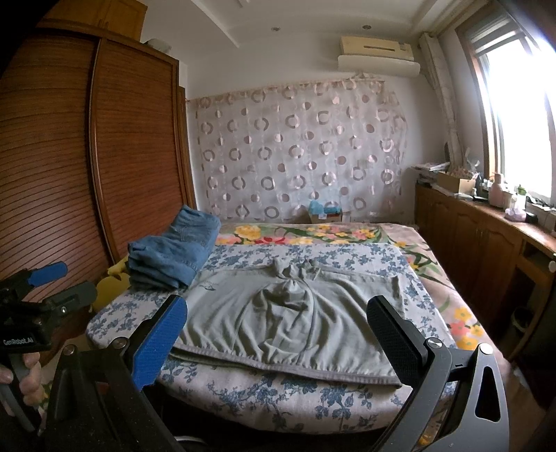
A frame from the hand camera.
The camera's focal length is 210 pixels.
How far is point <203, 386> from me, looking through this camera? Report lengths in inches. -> around 6.4 inches
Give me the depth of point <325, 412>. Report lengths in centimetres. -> around 13.4 centimetres
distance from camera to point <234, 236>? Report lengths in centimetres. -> around 119.6 centimetres
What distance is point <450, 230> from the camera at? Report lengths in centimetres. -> around 126.7 centimetres
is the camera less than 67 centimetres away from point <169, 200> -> no
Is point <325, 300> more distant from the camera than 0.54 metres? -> no
